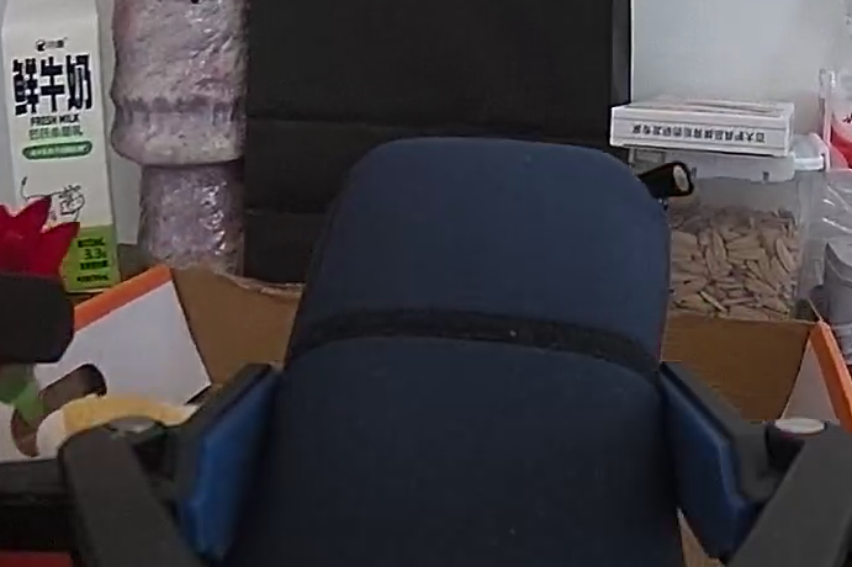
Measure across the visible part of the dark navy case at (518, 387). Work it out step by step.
Actual span ≈ 5.2 cm
Edges: (278, 387), (659, 387)
Span in pixels = 659 - 278 = 381 px
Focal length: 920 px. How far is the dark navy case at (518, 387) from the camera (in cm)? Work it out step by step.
Depth = focal length × actual span / span in pixels = 920 × 5.2 / 381 = 12.6 cm
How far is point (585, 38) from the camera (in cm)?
54.7
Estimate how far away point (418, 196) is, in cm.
14.2
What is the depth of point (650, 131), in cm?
49.0
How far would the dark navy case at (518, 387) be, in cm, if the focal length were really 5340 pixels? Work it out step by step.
Depth = focal length × actual span / span in pixels = 5340 × 5.2 / 381 = 72.9 cm
